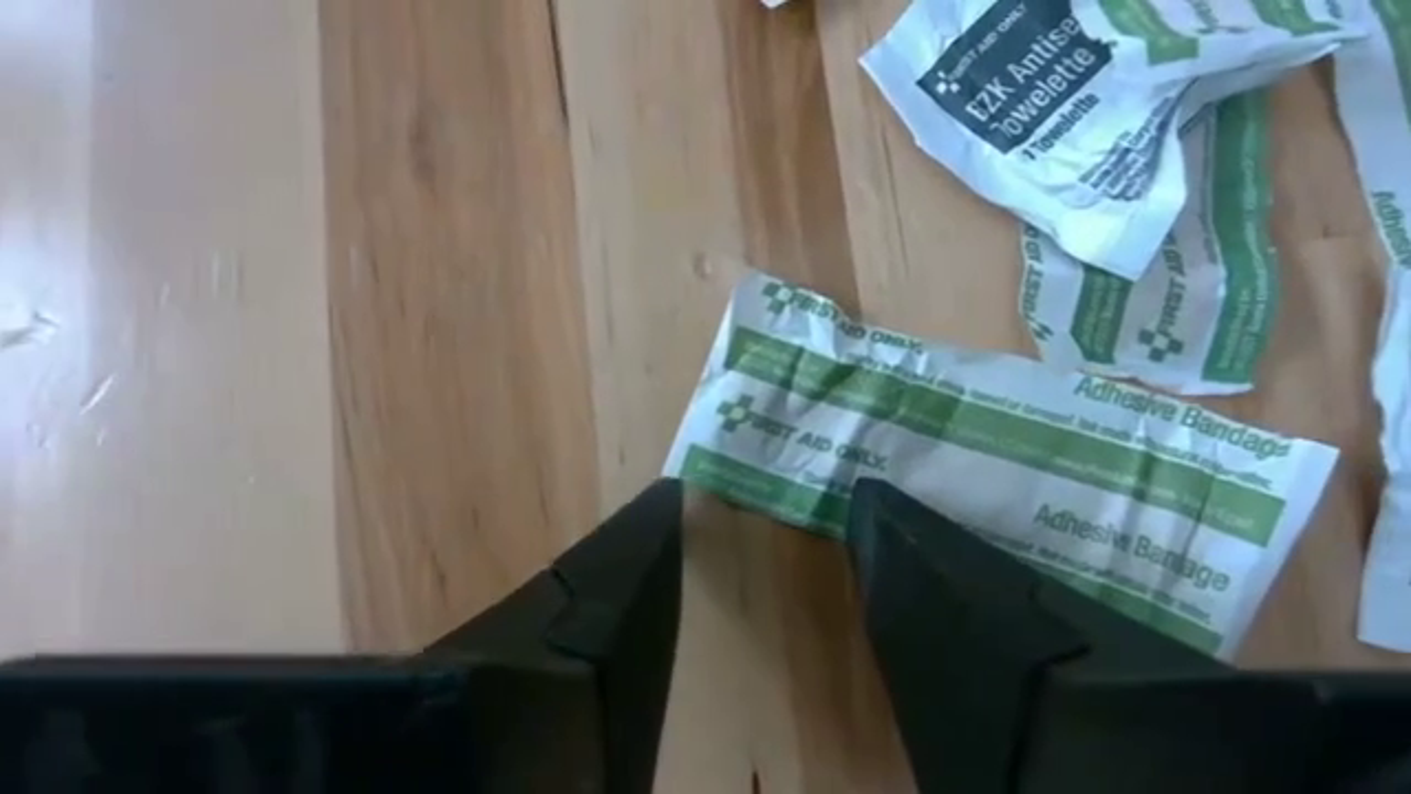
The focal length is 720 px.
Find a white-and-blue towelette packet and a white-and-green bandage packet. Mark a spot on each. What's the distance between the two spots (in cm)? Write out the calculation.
White-and-blue towelette packet: at (1037, 100), depth: about 9.0 cm
White-and-green bandage packet: at (993, 477), depth: about 8.7 cm
Gap in the image plane: about 4.8 cm
Depth gap = 9.0 - 8.7 = 0.3 cm
Total distance = sqrt(gap in the image plane^2 + depth gap^2) = sqrt(4.8^2 + 0.3^2) = 4.8 cm
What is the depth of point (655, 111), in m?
0.10
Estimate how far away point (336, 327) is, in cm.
9.2
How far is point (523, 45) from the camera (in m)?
0.10
